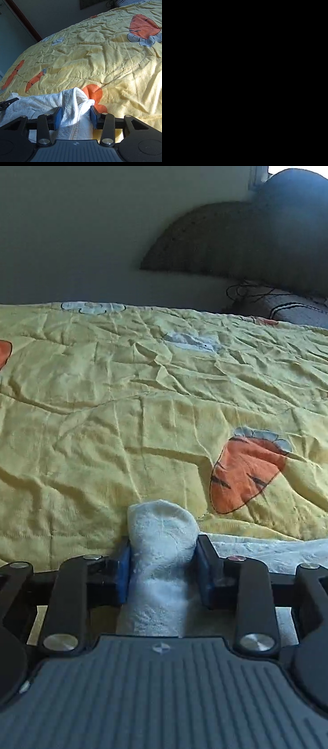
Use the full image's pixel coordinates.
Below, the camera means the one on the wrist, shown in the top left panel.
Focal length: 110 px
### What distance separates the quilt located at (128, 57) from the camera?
Its depth is about 19.1 centimeters.

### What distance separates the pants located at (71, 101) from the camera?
Its depth is about 12.9 centimeters.

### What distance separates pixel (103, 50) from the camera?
Its depth is about 24.2 centimeters.

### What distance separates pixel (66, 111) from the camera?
Its depth is about 12.5 centimeters.

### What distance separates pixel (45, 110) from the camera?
Its depth is about 14.7 centimeters.

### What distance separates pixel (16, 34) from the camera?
Its depth is about 110.8 centimeters.

